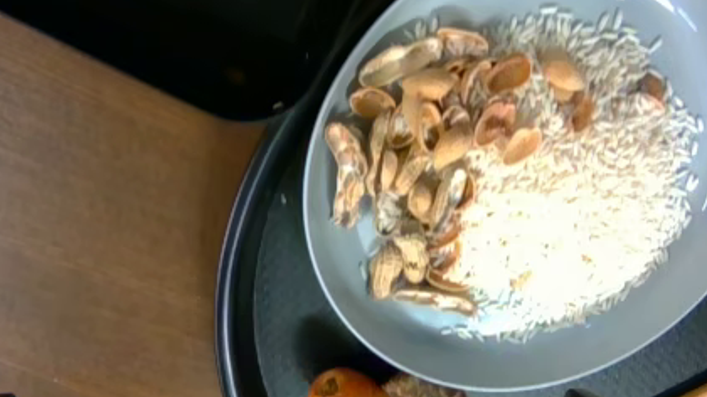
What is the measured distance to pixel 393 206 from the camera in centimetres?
22.5

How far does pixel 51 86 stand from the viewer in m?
0.199

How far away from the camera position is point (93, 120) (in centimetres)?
20.6

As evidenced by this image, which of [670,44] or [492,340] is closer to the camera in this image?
[670,44]

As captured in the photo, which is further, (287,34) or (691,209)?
(691,209)

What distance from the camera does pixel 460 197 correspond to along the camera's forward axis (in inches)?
8.74

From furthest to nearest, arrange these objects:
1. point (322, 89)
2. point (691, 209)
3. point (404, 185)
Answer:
point (691, 209) → point (404, 185) → point (322, 89)

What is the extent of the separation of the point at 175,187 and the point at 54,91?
0.058 metres

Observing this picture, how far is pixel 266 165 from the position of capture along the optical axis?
20.0cm

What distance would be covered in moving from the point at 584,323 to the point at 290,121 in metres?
0.169

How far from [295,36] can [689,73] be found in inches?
6.15

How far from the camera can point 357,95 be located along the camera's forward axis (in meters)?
0.207

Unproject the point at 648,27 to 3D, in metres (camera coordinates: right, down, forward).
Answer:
(0.111, -0.064, 0.223)

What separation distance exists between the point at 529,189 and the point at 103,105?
0.168 m

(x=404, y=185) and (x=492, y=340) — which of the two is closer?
(x=404, y=185)

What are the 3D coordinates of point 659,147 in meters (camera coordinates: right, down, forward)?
(0.122, -0.020, 0.235)

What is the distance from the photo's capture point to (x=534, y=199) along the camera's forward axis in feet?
0.727

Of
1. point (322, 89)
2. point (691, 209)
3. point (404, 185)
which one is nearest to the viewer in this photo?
point (322, 89)

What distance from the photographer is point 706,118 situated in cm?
24.0

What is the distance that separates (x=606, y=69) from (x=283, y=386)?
19.0cm

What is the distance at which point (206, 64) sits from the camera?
204 mm

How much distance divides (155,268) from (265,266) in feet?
0.157

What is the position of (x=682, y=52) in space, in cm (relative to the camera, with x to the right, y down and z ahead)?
(12.6, -5.6, 22.8)
